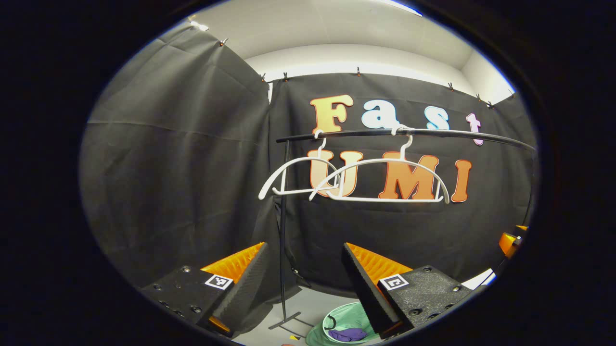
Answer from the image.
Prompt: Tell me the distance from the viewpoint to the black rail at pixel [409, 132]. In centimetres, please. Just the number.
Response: 30.5

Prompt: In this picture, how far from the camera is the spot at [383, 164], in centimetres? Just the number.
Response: 77.1

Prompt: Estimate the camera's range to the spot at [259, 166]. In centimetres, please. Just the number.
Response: 96.0

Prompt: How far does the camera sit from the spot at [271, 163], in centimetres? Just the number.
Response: 103.5

